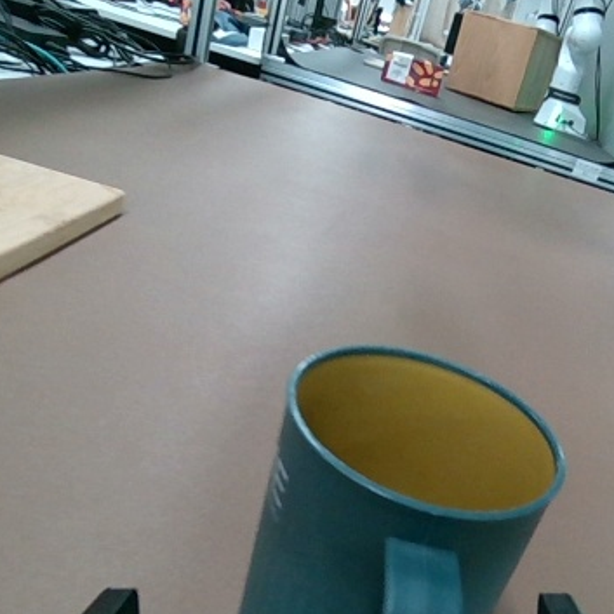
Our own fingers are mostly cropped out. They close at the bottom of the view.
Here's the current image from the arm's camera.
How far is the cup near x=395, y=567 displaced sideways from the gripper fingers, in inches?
0.5 inches to the right
